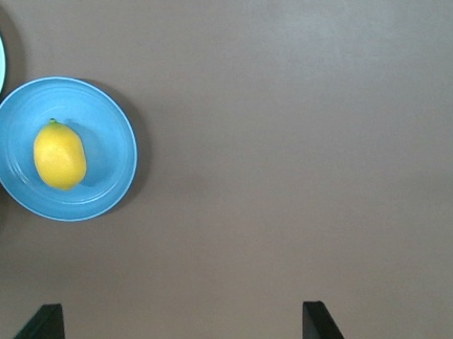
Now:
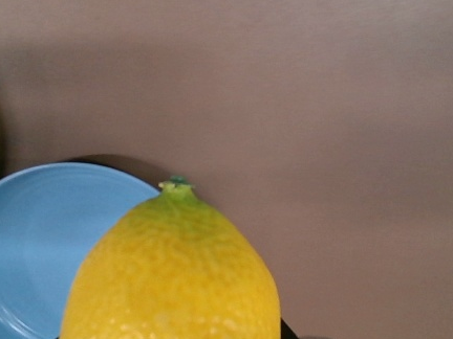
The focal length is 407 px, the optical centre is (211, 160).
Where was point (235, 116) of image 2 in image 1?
[154, 55]
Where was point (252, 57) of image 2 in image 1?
[163, 21]
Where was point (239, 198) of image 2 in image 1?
[158, 105]
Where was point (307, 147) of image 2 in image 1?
[196, 75]
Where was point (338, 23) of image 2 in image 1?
[210, 3]
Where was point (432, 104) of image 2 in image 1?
[267, 51]
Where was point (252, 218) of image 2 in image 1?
[165, 118]
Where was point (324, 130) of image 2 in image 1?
[206, 65]
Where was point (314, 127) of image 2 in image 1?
[200, 63]
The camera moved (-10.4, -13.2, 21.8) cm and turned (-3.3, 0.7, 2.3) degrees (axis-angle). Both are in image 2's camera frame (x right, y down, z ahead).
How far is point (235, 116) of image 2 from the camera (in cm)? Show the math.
Match in image 1: (154, 55)
Lens distortion: small
Corrected for the turn = (154, 55) rotated by (3.3, -0.7, -2.3) degrees = (143, 32)
Disparity in x = 143 − 235 = -92 px
Pixels from centre = 143 − 211 = -68 px
Depth = (focal length × move right − pixels from centre × move ahead) ÷ disparity = (407 × (-10.4) − (-68) × 21.8) ÷ (-92) = (-4232.8 − (-1482.4)) ÷ (-92) = -2750.4 ÷ (-92) = 29.9 cm
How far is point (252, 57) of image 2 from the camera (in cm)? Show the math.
Match in image 1: (163, 21)
Lens distortion: small
Corrected for the turn = (163, 21) rotated by (3.3, -0.7, -2.3) degrees = (151, -4)
Disparity in x = 151 − 252 = -101 px
Pixels from centre = 151 − 211 = -60 px
Depth = (focal length × move right − pixels from centre × move ahead) ÷ disparity = (407 × (-10.4) − (-60) × 21.8) ÷ (-101) = (-4232.8 − (-1308)) ÷ (-101) = -2924.8 ÷ (-101) = 29.0 cm
